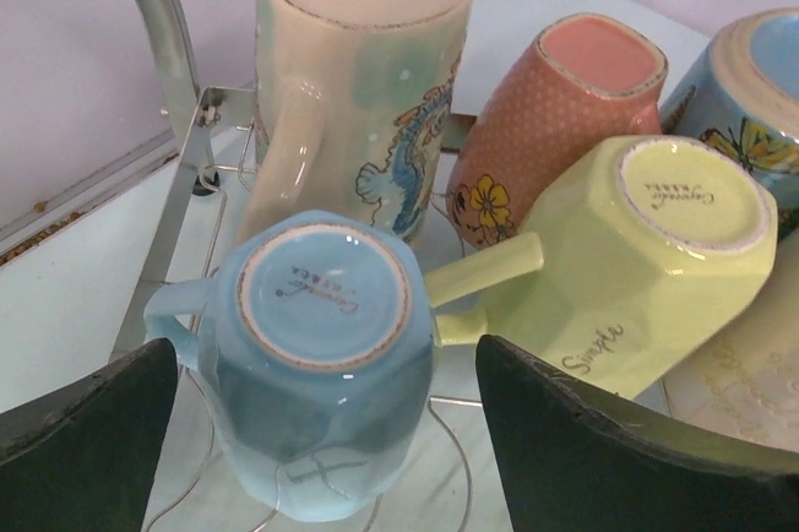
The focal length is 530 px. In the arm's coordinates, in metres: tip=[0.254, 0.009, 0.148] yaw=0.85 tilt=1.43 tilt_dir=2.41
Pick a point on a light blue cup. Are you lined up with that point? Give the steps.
Light blue cup: at (309, 356)
Going straight down, the gripper lands at: (319, 338)
Gap right in the picture ≈ -0.003 m
Gap up in the picture ≈ -0.010 m
Picture right, in the arm's axes = (cos(yaw), sin(yaw)) = (cos(0.85), sin(0.85)) = (0.660, 0.751)
Picture up, in the arm's axes = (-sin(yaw), cos(yaw)) = (-0.751, 0.660)
Move = gap right × picture right + gap up × picture up = -0.003 × (0.660, 0.751) + (-0.010) × (-0.751, 0.660) = (0.006, -0.009) m
New position = tip + move = (0.254, 0.009) + (0.006, -0.009) = (0.260, 0.000) m
Distance to move = √(0.006² + (-0.009)²) = 0.011 m
Lined up (within 0.02 m)? 0.011 < 0.02, so yes
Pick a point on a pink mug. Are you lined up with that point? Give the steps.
Pink mug: at (576, 95)
Going straight down, the gripper lands at: (319, 338)
Gap right in the picture ≈ 0.102 m
Gap up in the picture ≈ 0.104 m
Picture right, in the arm's axes = (cos(yaw), sin(yaw)) = (cos(0.85), sin(0.85)) = (0.660, 0.751)
Picture up, in the arm's axes = (-sin(yaw), cos(yaw)) = (-0.751, 0.660)
Move = gap right × picture right + gap up × picture up = 0.102 × (0.660, 0.751) + 0.104 × (-0.751, 0.660) = (-0.011, 0.145) m
New position = tip + move = (0.254, 0.009) + (-0.011, 0.145) = (0.243, 0.154) m
Distance to move = √((-0.011)² + 0.145²) = 0.145 m
Lined up (within 0.02 m)? 0.145 ≥ 0.02, so no
